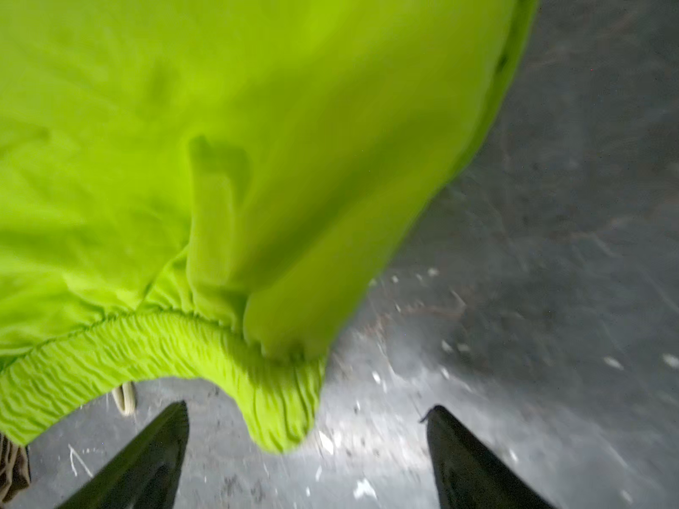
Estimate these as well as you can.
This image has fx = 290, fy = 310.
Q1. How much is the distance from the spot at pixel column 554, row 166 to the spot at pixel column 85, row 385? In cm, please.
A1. Roughly 25.2 cm in a straight line.

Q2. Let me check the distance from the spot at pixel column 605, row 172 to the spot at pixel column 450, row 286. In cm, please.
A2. About 5.5 cm apart.

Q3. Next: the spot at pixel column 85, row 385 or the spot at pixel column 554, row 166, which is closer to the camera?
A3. It's the spot at pixel column 554, row 166.

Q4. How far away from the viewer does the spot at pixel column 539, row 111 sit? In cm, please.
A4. It's about 9.9 cm away.

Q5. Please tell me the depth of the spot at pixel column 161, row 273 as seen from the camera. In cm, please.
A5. The camera is 12.4 cm from the spot at pixel column 161, row 273.

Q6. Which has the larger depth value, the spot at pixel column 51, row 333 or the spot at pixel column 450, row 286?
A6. The spot at pixel column 51, row 333.

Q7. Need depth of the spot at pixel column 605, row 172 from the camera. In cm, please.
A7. Approximately 9.7 cm.

